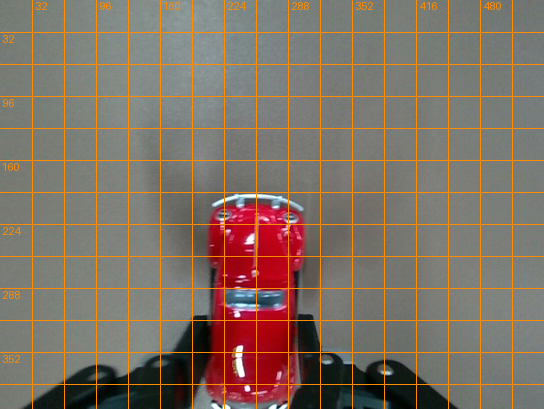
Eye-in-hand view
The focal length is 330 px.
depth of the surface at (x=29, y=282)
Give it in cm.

It's roughly 17 centimetres from the lens.

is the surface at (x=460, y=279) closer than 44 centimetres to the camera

yep

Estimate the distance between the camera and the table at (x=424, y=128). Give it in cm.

17 centimetres or so.

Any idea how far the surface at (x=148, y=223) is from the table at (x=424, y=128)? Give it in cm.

That's roughly 15 centimetres.

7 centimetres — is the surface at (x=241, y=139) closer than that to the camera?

nope

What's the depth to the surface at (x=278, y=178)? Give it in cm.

It's about 17 centimetres away.

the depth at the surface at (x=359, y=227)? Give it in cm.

Estimated at 17 centimetres.

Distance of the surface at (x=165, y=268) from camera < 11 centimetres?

nope

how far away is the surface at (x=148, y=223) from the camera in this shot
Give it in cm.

It's about 17 centimetres away.

